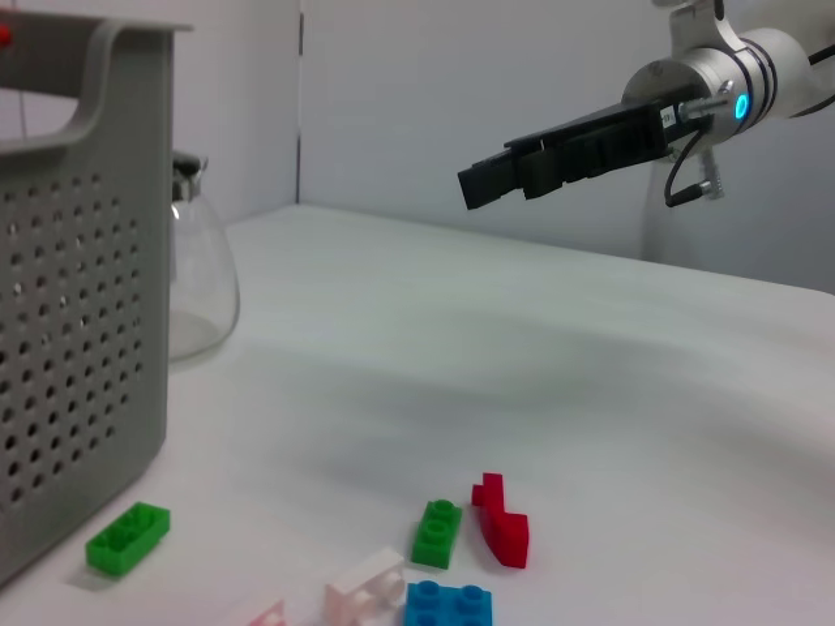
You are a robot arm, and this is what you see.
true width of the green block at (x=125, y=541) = 1.8 centimetres.
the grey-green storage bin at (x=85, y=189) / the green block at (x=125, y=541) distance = 13.5 centimetres.
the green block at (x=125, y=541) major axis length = 3.3 centimetres.
